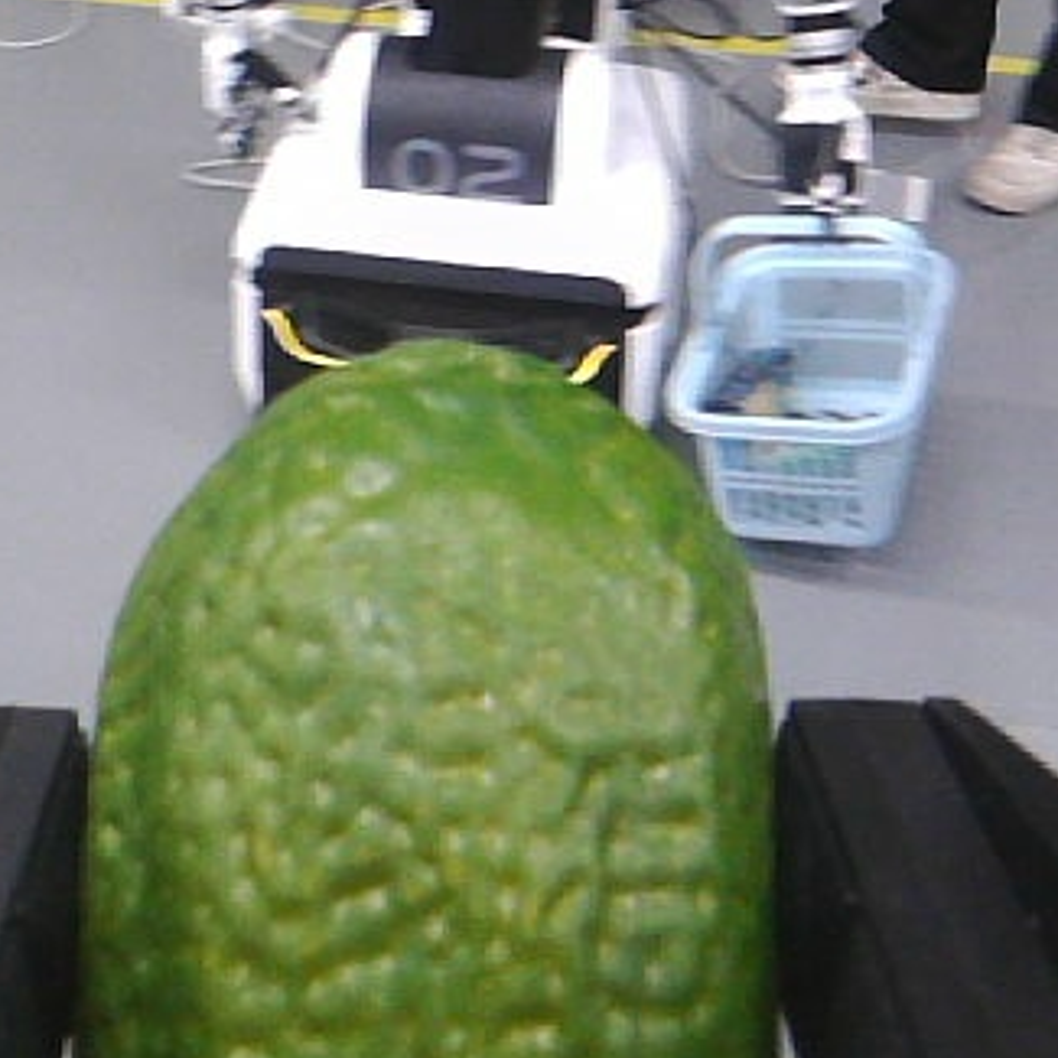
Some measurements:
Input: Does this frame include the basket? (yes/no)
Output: yes
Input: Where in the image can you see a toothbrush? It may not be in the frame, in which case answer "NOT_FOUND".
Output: NOT_FOUND
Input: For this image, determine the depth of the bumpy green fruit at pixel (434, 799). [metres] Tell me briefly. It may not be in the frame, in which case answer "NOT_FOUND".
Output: The camera is 0.099m from the bumpy green fruit at pixel (434, 799).
